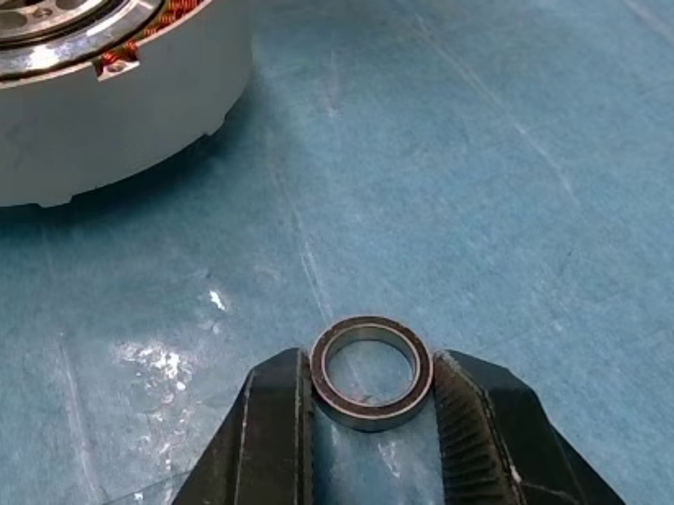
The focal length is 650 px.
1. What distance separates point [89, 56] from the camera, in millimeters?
121 mm
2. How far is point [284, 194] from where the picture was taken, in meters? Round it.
0.14 m
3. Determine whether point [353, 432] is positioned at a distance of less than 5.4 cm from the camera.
no
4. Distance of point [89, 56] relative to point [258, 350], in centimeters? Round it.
6 cm
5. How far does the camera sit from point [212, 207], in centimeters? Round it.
13 cm
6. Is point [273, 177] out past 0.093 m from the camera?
yes
